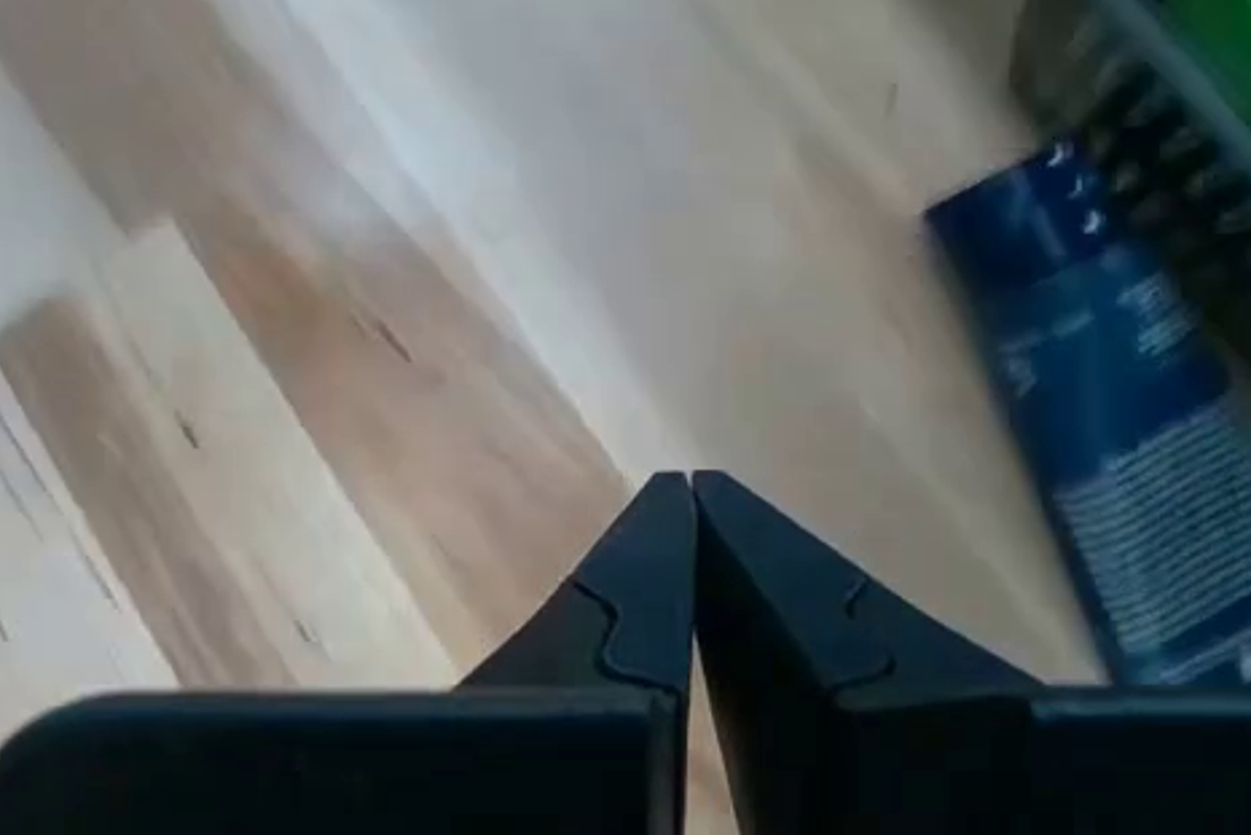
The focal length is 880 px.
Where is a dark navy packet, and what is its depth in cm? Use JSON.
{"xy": [1136, 449], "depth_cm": 13.9}
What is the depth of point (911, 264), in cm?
16.3
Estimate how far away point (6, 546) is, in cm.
16.2
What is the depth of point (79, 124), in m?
0.176
